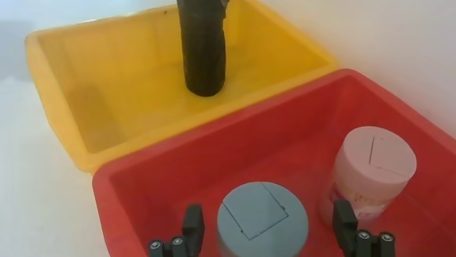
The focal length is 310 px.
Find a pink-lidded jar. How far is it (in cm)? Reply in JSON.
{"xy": [374, 169], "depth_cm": 19.5}
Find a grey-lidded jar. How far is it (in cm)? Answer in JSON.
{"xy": [261, 224], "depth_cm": 16.2}
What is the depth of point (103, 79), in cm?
33.9
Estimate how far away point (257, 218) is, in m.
0.164
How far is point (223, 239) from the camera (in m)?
0.160
